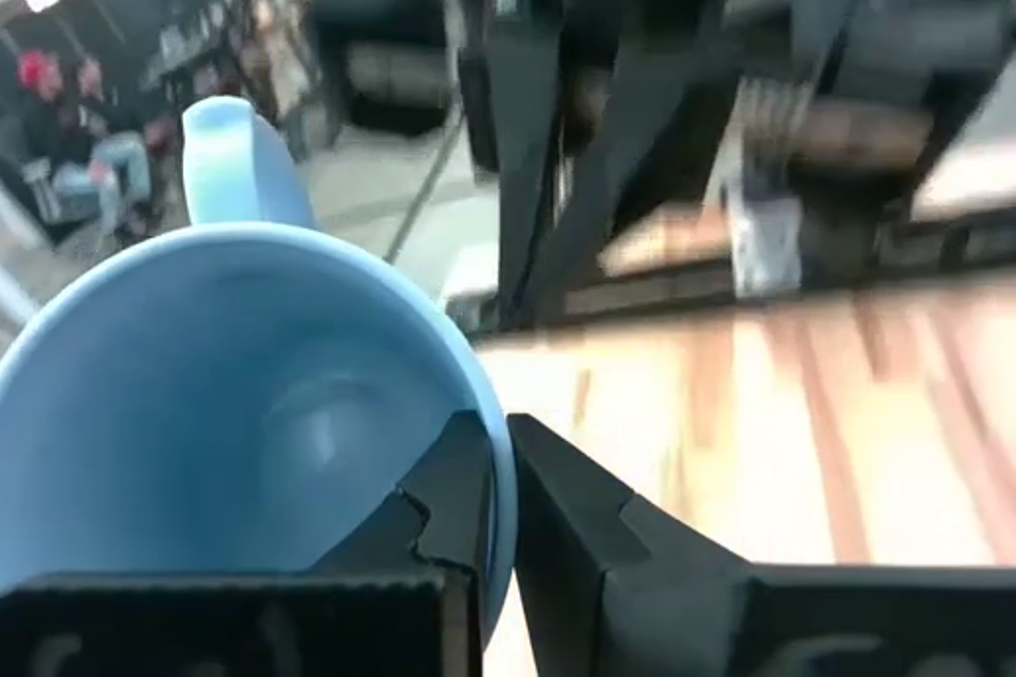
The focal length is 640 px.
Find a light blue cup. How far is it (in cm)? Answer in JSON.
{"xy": [235, 382], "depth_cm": 13.9}
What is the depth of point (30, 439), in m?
0.104
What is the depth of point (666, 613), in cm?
4.6
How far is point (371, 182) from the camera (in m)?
4.039
